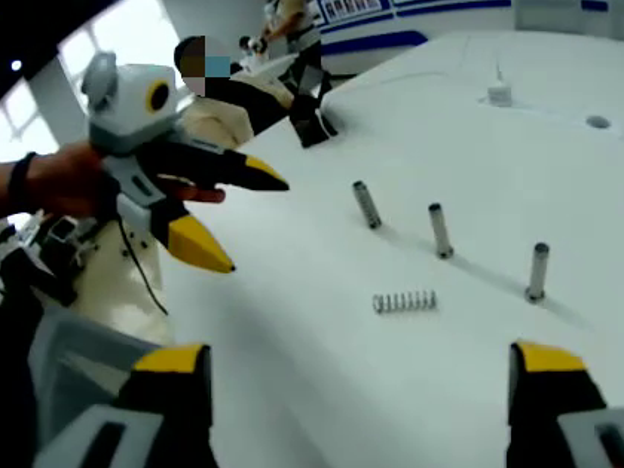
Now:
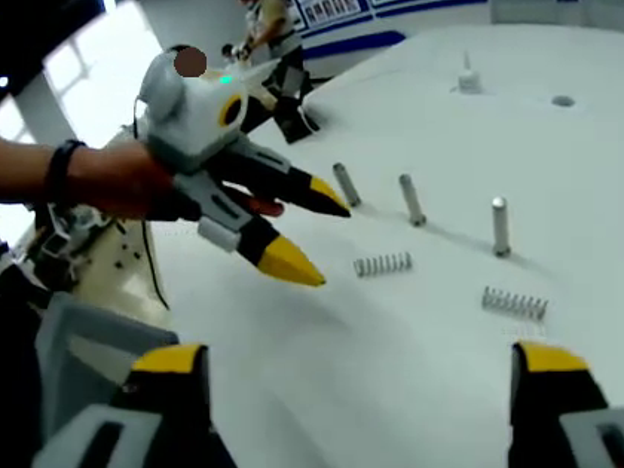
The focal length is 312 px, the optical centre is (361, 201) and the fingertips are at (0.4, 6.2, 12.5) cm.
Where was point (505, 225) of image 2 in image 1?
[544, 270]
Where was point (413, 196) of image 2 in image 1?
[442, 226]
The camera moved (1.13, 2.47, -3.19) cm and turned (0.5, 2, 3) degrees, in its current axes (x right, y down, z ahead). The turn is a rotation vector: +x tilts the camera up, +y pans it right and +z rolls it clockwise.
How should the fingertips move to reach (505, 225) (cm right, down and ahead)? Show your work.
Same point in image 1: (544, 270)
Lens distortion: too large to triangulate
Depth by eye ≈ 22.6 cm
Right of the camera ≈ 11.3 cm
Down from the camera ≈ 1.8 cm
Offset = (right, down, depth) - fingertips = (11.3, 1.8, 22.6) - (0.4, 6.2, 12.5) = (10.9, -4.4, 10.1) cm
Would closing now pinch that exact spot? no
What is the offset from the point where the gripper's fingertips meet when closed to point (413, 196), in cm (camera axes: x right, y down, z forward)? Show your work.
Same point in image 1: (442, 226)
Lens distortion: small
Without the rotation = (442, 226) rotated by (-0.5, -2, -3) degrees = (432, 225)
Parallax in y = 225 - 196 = 29 px
Pixels from centre = 225 - 201 = 24 px
Depth = (focal length · move down - pixels from centre · move ahead) / parallax = (312 · 2.47 - 24 · (-3.19)) / 29 = (770.64 - (-76.56)) / 29 = 847.2 / 29 = 29.2 cm
Right of the camera = (x - centre x) · depth / focal length = (413 - 361) · 29.2 / 312 = 4.9 cm
Down from the camera = (y - centre y) · depth / focal length = (196 - 201) · 29.2 / 312 = -0.5 cm
Offset = (right, down, depth) - fingertips = (4.9, -0.5, 29.2) - (0.4, 6.2, 12.5) = (4.5, -6.7, 16.7) cm
Would closing now pinch that exact spot? no
